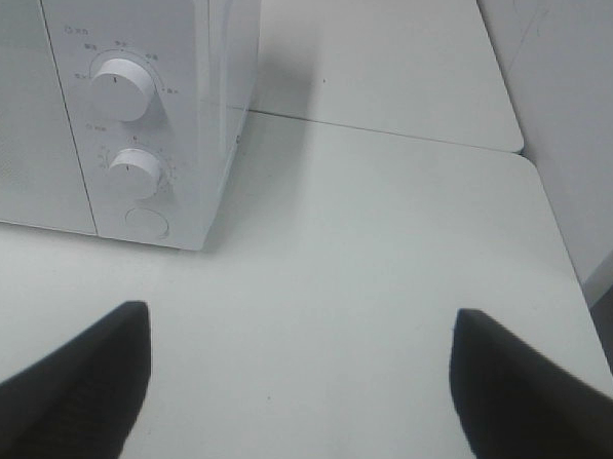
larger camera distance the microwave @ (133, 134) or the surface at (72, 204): surface at (72, 204)
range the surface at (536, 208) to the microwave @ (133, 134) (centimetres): 40.5
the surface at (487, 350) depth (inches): 4.2
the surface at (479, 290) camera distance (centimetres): 46.2
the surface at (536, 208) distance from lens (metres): 0.538
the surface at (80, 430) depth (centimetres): 8.1
